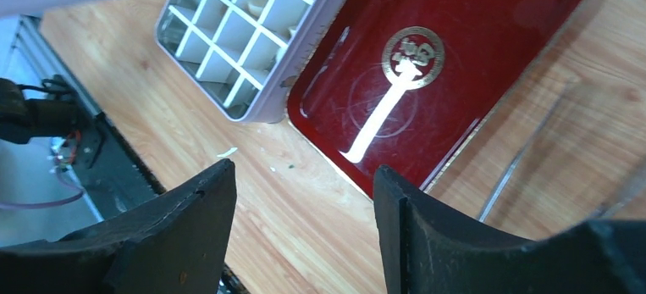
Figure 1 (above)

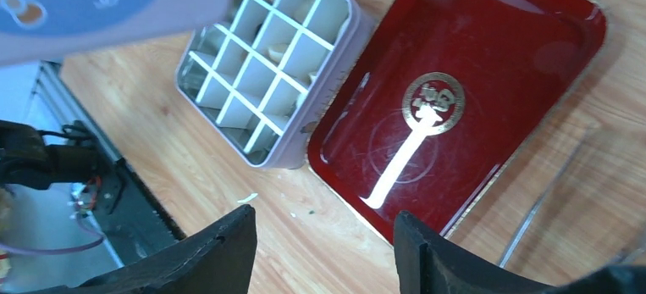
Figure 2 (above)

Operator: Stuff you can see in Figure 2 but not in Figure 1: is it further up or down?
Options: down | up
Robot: up
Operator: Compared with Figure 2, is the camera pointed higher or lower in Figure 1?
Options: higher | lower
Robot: lower
